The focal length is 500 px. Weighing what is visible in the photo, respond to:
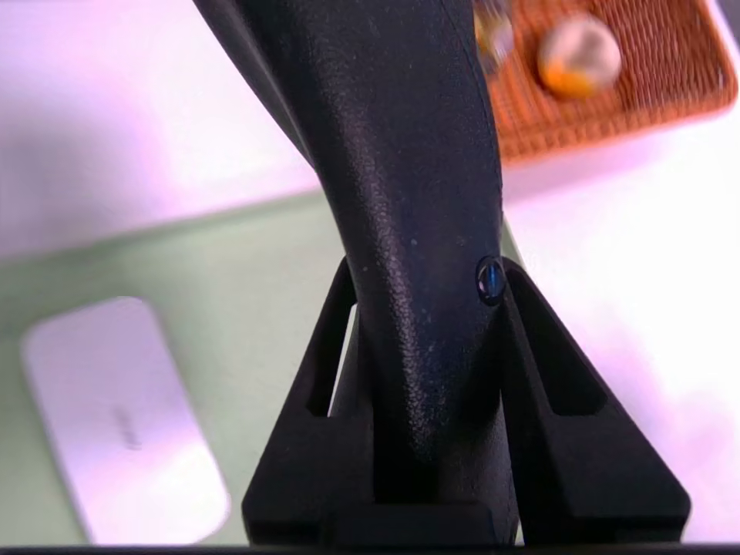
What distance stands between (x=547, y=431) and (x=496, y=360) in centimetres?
2.7

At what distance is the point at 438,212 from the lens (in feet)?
0.305

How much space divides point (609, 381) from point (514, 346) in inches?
13.00

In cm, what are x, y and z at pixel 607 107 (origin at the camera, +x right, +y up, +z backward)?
(21.3, 15.2, -43.7)

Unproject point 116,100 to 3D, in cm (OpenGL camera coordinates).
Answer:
(-16.0, 11.1, -31.7)

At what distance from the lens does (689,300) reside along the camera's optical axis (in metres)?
0.429

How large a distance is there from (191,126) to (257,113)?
4.4 centimetres

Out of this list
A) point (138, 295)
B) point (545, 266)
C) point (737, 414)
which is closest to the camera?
point (138, 295)

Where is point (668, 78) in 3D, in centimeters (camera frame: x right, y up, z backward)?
(25.6, 17.1, -41.5)

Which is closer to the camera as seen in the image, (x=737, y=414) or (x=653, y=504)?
(x=653, y=504)

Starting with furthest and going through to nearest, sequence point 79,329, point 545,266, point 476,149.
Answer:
point 545,266, point 79,329, point 476,149

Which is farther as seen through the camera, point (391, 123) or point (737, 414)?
point (737, 414)

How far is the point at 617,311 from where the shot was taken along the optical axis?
400 millimetres

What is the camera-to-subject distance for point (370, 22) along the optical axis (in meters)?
0.082

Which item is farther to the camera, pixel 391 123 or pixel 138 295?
pixel 138 295

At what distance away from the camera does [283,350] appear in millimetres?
308

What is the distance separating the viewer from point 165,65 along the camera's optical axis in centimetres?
33.3

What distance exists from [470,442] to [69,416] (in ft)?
0.707

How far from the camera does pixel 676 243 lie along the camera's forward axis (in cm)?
44.1

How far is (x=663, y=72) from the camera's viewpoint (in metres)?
0.417

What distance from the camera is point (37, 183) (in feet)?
0.954

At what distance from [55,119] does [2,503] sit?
0.213 meters

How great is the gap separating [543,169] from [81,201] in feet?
1.112
